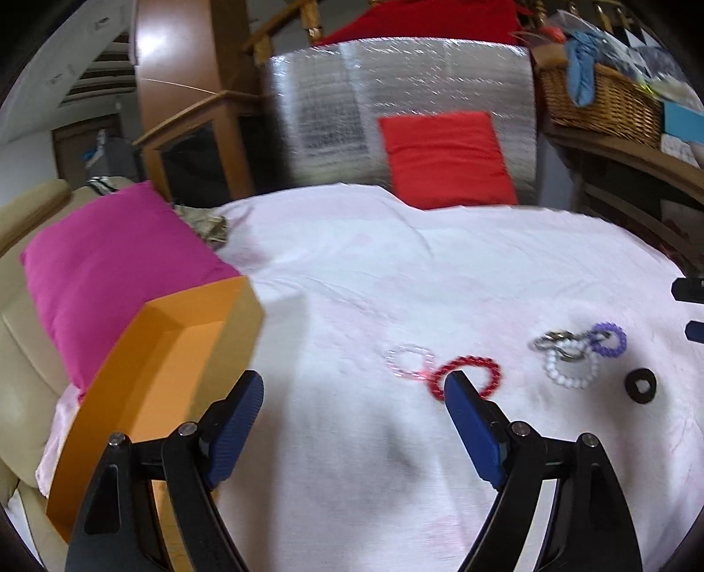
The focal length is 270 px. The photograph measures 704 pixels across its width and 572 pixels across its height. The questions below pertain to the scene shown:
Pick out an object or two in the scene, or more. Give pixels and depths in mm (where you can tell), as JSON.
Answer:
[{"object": "red bead bracelet", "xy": [469, 376]}, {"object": "pale pink cloth", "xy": [352, 273], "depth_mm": 411}]

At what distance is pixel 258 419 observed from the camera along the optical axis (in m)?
0.22

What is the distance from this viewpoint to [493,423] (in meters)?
0.07

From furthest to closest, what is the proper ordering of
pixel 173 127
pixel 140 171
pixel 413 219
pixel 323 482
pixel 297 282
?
pixel 140 171 > pixel 173 127 > pixel 413 219 > pixel 297 282 > pixel 323 482

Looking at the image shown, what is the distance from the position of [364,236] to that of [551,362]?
39.1 centimetres

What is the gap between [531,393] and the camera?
0.19m

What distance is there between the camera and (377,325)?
300mm

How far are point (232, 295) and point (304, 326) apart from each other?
0.347 feet

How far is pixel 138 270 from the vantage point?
338 millimetres

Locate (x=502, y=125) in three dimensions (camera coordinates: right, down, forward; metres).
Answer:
(0.561, -0.655, 0.727)

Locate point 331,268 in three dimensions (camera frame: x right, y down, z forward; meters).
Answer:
(-0.033, -0.056, 0.444)

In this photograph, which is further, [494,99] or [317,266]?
[494,99]

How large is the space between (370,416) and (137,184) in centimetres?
67.7

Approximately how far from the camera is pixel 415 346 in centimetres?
26.8

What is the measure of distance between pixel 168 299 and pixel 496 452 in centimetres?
41.3

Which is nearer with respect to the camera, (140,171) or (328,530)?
(328,530)

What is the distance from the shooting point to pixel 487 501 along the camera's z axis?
5.13 inches

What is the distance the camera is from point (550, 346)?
8.68 inches
